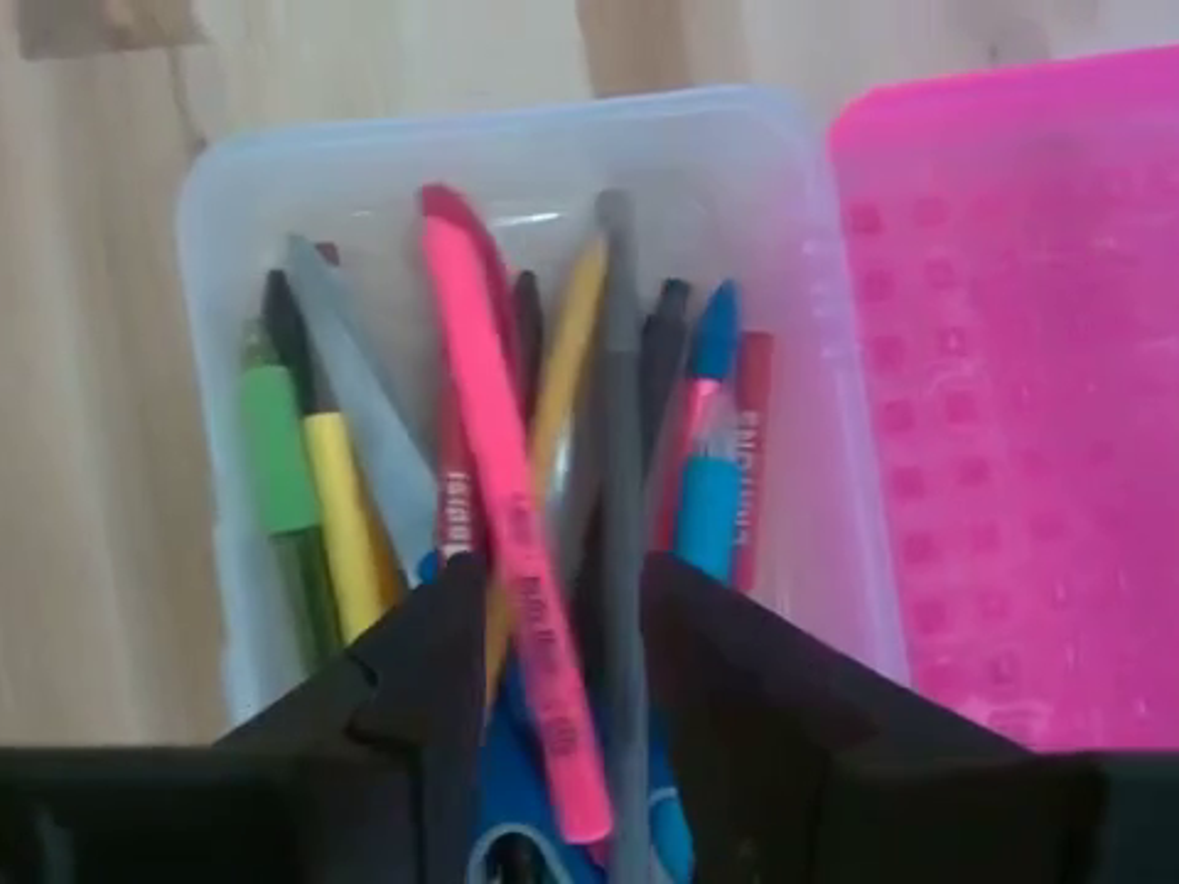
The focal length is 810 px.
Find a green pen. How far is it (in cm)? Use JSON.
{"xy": [271, 416], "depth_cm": 16.4}
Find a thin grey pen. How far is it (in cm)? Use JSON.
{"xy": [401, 482], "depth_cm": 17.3}
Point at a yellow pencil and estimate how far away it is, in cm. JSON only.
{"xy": [580, 295], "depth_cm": 18.0}
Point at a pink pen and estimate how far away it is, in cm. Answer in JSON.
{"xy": [490, 406], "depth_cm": 16.8}
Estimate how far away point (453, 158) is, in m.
0.18
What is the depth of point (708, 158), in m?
0.18
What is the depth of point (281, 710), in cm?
6.5
